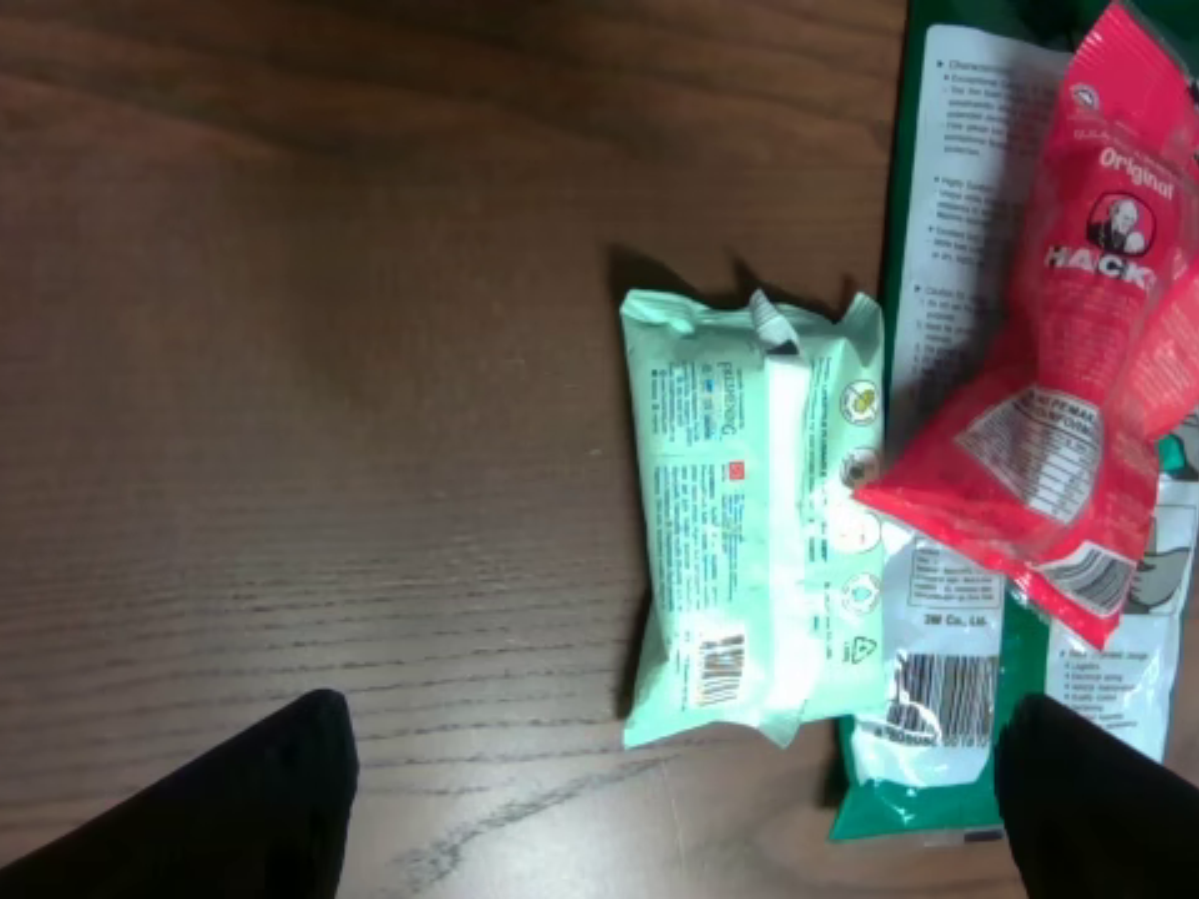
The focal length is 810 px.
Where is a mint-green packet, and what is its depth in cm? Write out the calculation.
Location: (755, 378)
Edges: (753, 297), (755, 724)
Size in pixels = √((755 − 753)² + (724 − 297)²) = 427 px
Physical size ≈ 12.6 cm
Distance = focal length × physical size / size in pixels = 810 × 12.6 / 427 = 23.9 cm
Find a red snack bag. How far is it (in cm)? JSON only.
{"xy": [1160, 273], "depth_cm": 21.2}
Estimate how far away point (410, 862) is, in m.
0.236
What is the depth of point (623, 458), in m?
0.241
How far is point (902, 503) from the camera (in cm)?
22.5
